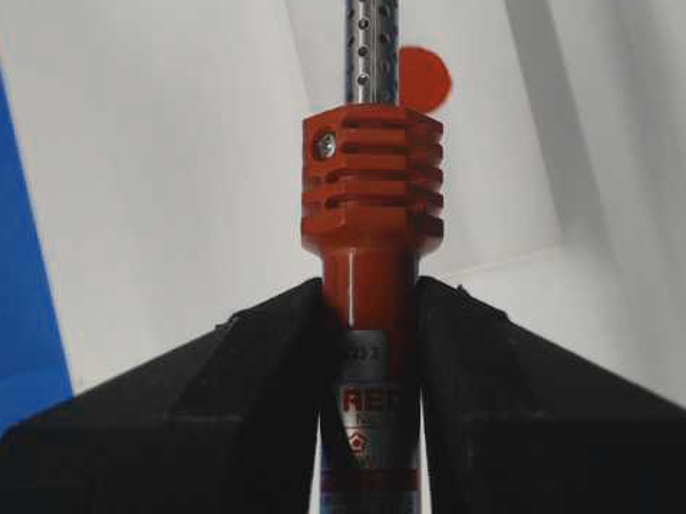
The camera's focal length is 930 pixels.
more remote of the red-orange ribbed handle at (370, 190) and the point at (106, 374) ... the point at (106, 374)
measured distance the point at (675, 151) to the red-orange ribbed handle at (370, 190) ... 13 cm
camera depth of the point at (391, 46) ... 16 cm
